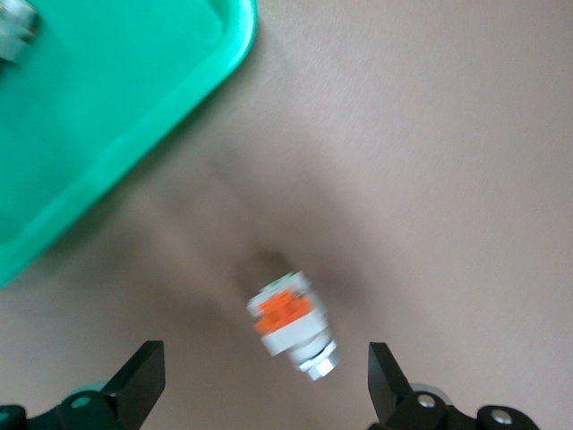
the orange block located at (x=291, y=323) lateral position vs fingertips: right: 1 centimetre
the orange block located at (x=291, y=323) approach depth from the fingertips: 5 centimetres
